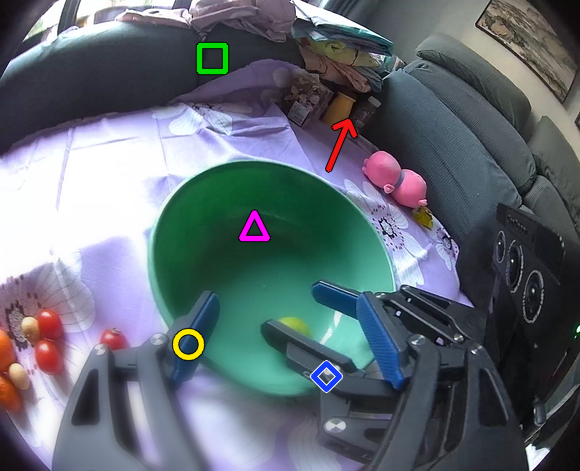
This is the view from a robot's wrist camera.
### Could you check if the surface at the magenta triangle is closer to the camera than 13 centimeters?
no

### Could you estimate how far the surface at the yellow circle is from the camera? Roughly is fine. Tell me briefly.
Around 8 centimeters.

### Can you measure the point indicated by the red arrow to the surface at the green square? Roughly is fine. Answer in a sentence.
It's about 44 centimeters.

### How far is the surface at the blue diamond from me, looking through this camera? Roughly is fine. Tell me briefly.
Around 8 centimeters.

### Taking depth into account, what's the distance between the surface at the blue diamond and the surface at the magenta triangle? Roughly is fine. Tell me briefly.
~19 centimeters

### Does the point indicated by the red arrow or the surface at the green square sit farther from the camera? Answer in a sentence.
The point indicated by the red arrow is the farther one.

